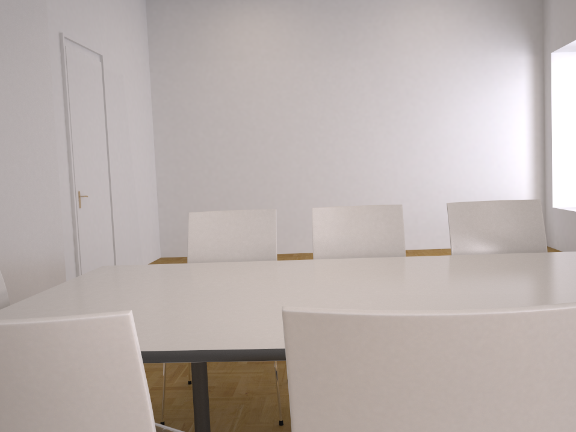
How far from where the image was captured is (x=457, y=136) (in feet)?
22.9

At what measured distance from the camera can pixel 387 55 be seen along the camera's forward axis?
22.8 ft

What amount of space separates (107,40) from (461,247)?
475 centimetres

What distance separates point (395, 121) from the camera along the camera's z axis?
7018 millimetres

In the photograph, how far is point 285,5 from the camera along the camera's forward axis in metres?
7.00

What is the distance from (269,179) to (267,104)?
3.31 ft

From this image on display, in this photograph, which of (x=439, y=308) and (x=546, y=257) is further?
(x=546, y=257)

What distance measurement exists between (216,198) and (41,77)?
3367 millimetres

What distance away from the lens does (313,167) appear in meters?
7.16

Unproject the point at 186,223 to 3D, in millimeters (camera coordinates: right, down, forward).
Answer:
(-1390, 102, 7361)

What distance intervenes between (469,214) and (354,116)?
177 inches

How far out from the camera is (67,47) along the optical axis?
4904 millimetres

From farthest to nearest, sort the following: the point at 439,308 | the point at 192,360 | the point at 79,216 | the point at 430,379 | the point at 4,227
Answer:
the point at 79,216, the point at 4,227, the point at 439,308, the point at 192,360, the point at 430,379

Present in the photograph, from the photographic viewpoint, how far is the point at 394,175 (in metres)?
7.08

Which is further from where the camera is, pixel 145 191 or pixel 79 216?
pixel 145 191

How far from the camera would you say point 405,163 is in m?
7.06

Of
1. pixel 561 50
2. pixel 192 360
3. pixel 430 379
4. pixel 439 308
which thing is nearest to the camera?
pixel 430 379

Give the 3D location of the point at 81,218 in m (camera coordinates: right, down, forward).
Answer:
(-1.95, 0.02, 5.08)

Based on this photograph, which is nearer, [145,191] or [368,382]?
[368,382]

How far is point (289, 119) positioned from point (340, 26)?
4.54 ft

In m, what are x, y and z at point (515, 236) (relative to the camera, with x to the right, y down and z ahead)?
(1.16, 0.11, 2.70)

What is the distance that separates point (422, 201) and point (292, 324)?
655 centimetres

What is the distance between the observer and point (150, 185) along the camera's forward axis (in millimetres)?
7093
